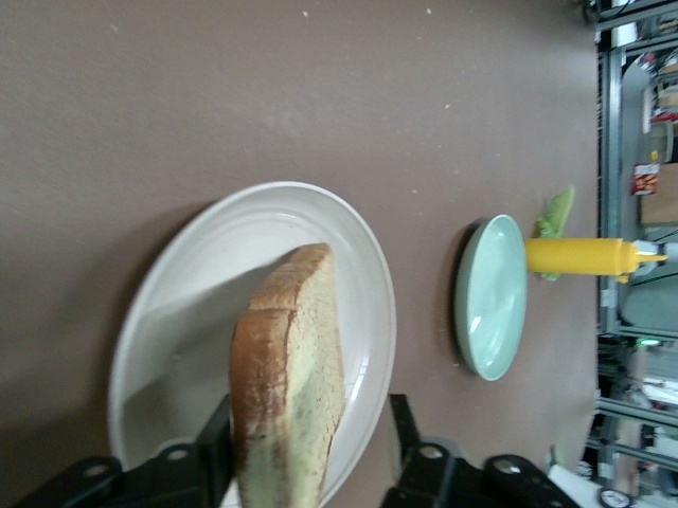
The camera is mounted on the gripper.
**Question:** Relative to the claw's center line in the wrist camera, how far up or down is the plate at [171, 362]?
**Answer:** 1.2 centimetres up

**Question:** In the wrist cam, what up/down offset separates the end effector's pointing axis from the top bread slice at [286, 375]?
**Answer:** 3.1 centimetres up

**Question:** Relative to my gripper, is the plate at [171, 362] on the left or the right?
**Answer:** left

